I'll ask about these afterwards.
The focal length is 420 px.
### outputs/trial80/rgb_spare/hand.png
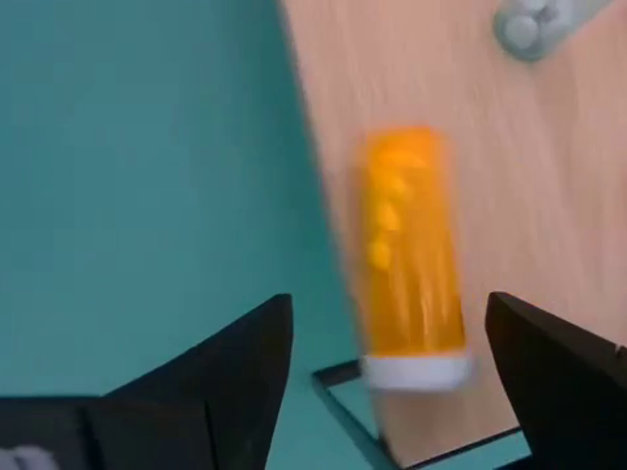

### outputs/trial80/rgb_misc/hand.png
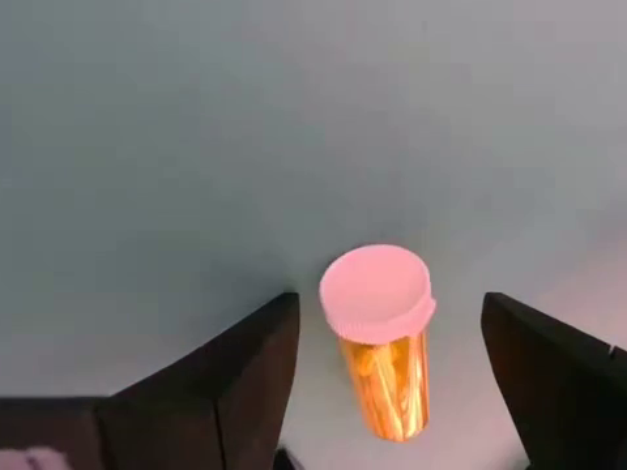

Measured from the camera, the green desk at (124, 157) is 2.9 inches away.
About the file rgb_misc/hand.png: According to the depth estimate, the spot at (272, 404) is 3.3 inches from the camera.
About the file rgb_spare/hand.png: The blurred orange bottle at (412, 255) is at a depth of 4.1 inches.
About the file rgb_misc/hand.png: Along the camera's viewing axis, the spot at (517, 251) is 5.8 inches out.
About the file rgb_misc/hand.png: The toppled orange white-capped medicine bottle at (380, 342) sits 4.0 inches from the camera.
